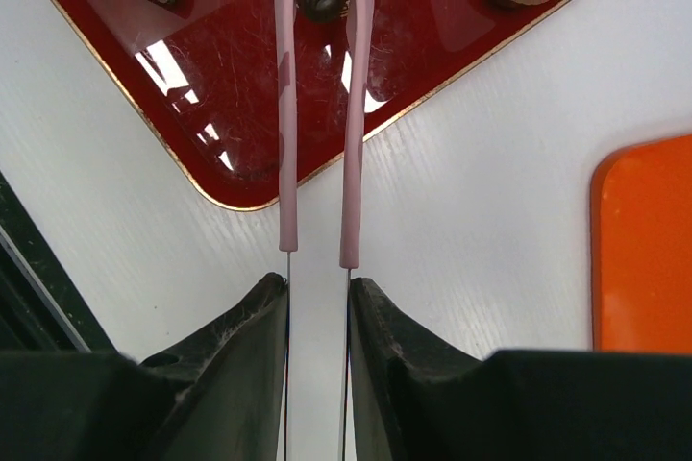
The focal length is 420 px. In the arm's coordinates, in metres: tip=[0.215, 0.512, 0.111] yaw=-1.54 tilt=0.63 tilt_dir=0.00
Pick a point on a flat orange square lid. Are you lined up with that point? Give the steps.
Flat orange square lid: pixel (667, 249)
Going straight down, the gripper lands at: (317, 222)
Gap right in the image ≈ 0.208 m
Gap up in the image ≈ -0.015 m
Image right, in the arm's axes = (cos(yaw), sin(yaw)) = (cos(-1.54), sin(-1.54)) = (0.031, -1.000)
Image up, in the arm's axes = (-sin(yaw), cos(yaw)) = (1.000, 0.031)
Move = gap right × image right + gap up × image up = 0.208 × (0.031, -1.000) + (-0.015) × (1.000, 0.031) = (-0.009, -0.208) m
New position = tip + move = (0.215, 0.512) + (-0.009, -0.208) = (0.206, 0.304) m
Length of the move = √((-0.009)² + (-0.208)²) = 0.208 m
Lined up (within 0.02 m)? 0.208 ≥ 0.02, so no
